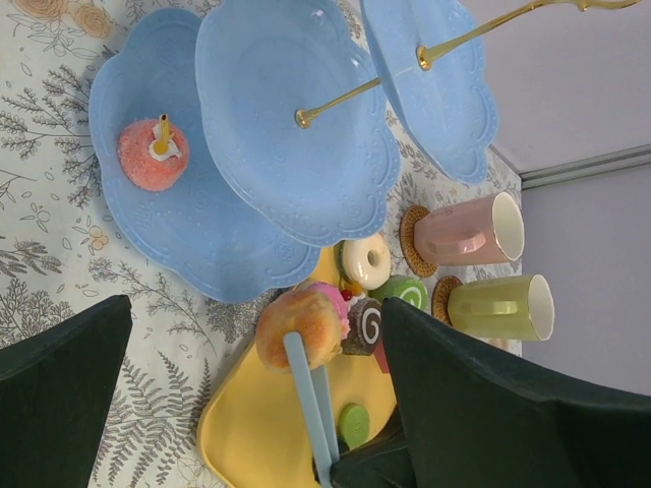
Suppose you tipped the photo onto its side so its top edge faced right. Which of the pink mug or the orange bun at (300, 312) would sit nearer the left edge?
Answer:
The orange bun
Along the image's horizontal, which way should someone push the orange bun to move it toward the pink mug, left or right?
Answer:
Right
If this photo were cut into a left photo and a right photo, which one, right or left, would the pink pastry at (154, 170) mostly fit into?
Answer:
Left
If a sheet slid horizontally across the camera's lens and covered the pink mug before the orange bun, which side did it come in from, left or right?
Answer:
Right
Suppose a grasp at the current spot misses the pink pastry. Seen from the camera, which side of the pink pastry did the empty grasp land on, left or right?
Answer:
Right
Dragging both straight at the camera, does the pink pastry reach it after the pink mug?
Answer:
No
